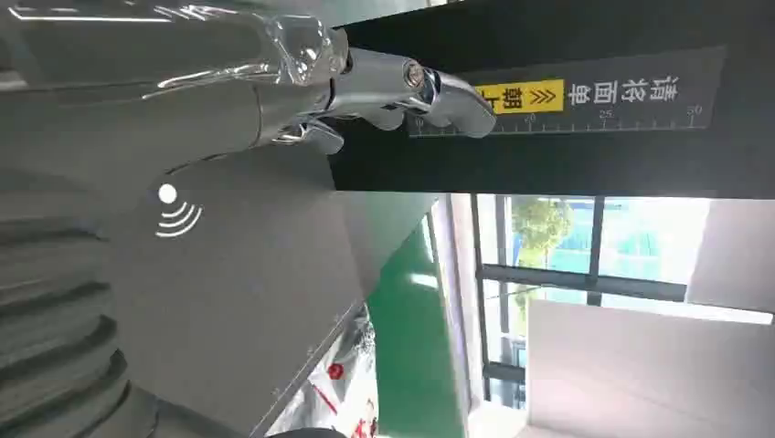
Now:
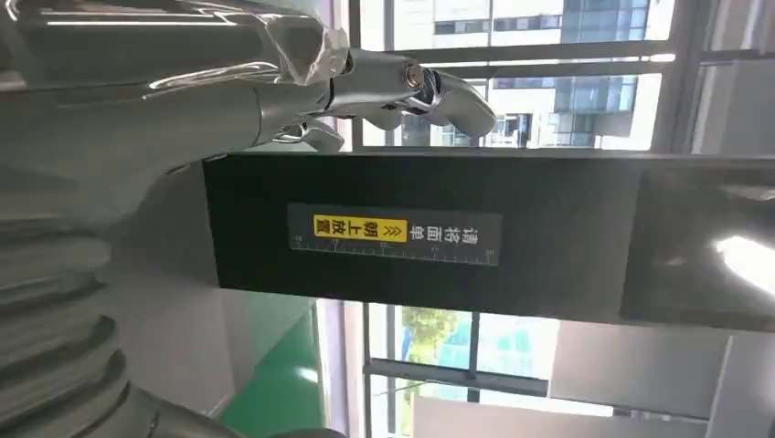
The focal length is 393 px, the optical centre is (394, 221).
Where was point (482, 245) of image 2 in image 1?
[682, 101]
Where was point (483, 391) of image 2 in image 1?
[605, 296]
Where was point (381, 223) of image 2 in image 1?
[527, 87]
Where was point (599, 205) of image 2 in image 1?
out of view
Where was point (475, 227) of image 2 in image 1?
[674, 74]
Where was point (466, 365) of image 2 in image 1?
[586, 269]
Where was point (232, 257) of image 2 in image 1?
[345, 155]
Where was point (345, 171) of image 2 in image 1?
[473, 22]
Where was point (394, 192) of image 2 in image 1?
[545, 41]
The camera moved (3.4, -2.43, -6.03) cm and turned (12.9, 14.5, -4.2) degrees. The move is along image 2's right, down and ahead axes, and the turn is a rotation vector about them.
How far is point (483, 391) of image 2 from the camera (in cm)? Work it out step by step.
Match in image 1: (605, 296)
Lens distortion: small
With the camera's turn undone = (605, 296) rotated by (-12.9, -14.5, 4.2) degrees = (491, 393)
Disparity in x = 491 - 483 = 8 px, too small to triangulate
Estimated depth ≈ 205.7 cm
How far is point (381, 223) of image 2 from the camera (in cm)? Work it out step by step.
Match in image 1: (527, 87)
Lens distortion: small
With the camera's turn undone = (527, 87) rotated by (-12.9, -14.5, 4.2) degrees = (424, 190)
Disparity in x = 424 - 381 = 43 px
Pixels from centre = 424 - 394 = 30 px
Depth = (focal length * move right - pixels from centre * move ahead) / disparity = (393 * 3.4 - 30 * (-6.03)) / 43 = (1336.2 - (-180.9)) / 43 = 1517.1 / 43 = 35.3 cm
